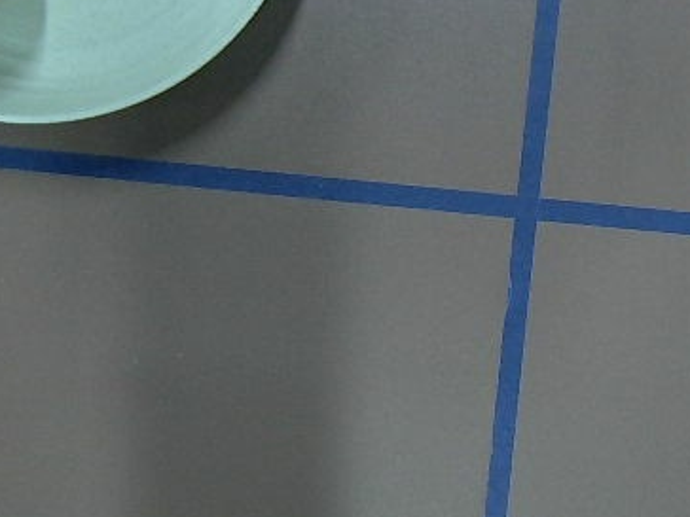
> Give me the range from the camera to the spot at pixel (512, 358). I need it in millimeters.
Approx. 401 mm.
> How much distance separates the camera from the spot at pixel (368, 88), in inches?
Approx. 16.1 in.
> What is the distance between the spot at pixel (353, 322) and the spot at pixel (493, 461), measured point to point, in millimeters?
Approx. 93 mm.
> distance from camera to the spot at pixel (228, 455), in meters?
Approx. 0.413 m.
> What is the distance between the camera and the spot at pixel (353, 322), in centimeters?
Approx. 40.8 cm.
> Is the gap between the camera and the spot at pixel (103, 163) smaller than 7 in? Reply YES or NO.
NO.
